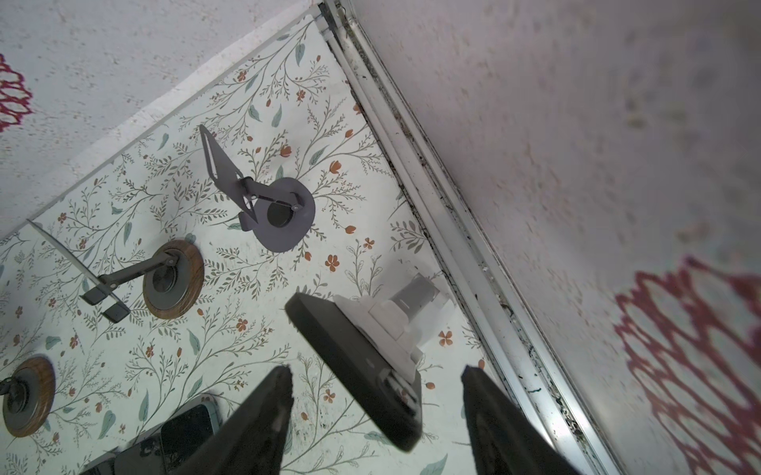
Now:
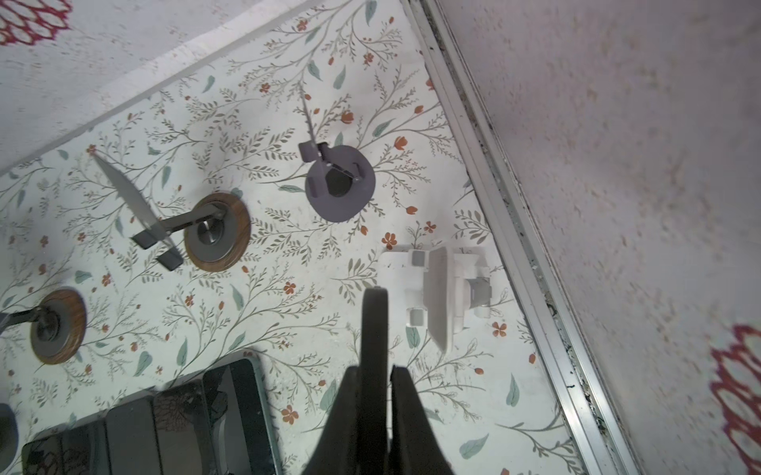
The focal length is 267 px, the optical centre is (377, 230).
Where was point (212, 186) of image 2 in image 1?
[168, 235]
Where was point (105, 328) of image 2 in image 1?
[72, 392]
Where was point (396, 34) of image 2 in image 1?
[323, 69]
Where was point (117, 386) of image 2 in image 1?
[82, 452]
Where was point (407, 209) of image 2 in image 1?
[346, 229]
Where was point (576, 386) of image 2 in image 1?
[542, 389]
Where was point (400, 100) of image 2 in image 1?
[332, 128]
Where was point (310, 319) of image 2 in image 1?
[263, 354]
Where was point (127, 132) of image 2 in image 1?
[93, 197]
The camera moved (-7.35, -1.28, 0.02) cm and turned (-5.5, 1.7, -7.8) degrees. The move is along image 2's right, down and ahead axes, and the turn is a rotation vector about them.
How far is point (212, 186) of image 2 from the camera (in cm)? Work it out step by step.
In image 1: (168, 235)
Lens distortion: small
Corrected for the turn = (168, 235) rotated by (5.5, -1.7, 7.8) degrees = (156, 179)
Disparity in x = 156 - 212 = -56 px
Pixels from centre = 156 - 377 = -221 px
Depth = (focal length * move right - pixels from centre * move ahead) / disparity = (267 * (-7.35) - (-221) * 0.02) / (-56) = (-1962.45 - (-4.42)) / (-56) = -1958.03 / (-56) = 35.0 cm
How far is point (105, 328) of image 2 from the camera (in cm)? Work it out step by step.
In image 1: (72, 392)
Lens distortion: small, but non-square pixels can throw off triangulation
Depth ≈ 35.6 cm
